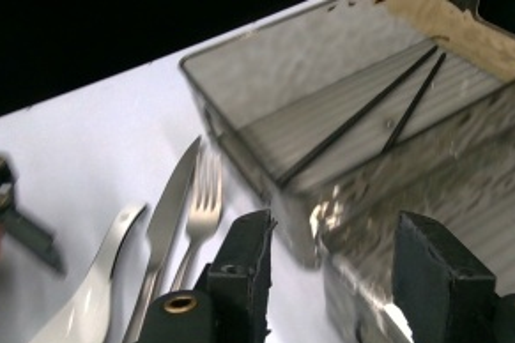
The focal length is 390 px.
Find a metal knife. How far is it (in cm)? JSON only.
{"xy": [169, 209], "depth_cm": 28.0}
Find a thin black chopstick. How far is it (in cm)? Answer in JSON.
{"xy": [338, 133], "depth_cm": 31.1}
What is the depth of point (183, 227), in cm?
27.1
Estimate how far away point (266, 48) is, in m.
0.294
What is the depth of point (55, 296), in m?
0.250
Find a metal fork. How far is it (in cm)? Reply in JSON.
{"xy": [206, 207], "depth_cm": 27.8}
